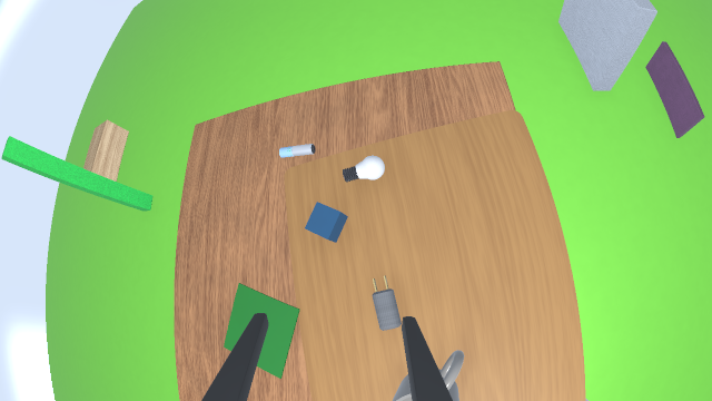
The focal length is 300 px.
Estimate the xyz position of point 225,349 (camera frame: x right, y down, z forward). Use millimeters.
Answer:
(-188, 213, 359)

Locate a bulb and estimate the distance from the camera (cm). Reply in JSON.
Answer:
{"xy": [365, 169], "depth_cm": 33.8}

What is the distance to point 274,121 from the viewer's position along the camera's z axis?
43.5 centimetres

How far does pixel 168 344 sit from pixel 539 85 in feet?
7.944

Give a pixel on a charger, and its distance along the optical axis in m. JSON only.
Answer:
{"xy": [386, 307], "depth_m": 0.297}

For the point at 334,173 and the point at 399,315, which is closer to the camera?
the point at 399,315

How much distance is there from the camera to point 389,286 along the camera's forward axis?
0.320 m

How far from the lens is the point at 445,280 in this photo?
30.5cm

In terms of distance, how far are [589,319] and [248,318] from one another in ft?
3.932

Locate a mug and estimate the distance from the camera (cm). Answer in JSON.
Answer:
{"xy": [447, 379], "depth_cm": 21.6}

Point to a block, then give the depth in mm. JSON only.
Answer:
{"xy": [326, 222], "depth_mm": 334}

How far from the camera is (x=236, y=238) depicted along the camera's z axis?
0.399 meters

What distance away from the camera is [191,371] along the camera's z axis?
36.5 cm

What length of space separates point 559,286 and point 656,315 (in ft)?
3.985

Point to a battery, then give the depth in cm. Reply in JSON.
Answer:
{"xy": [297, 150], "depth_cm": 39.0}

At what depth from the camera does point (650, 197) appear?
2.782 feet

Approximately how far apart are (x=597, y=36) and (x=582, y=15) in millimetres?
164

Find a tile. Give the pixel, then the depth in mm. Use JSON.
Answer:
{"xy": [277, 329], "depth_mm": 341}

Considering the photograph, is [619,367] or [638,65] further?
[638,65]

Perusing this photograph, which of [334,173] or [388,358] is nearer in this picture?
[388,358]

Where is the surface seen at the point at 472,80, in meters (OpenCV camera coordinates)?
(0.158, -0.162, 0.358)

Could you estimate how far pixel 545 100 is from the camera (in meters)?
1.110

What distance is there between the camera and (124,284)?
5.238 ft
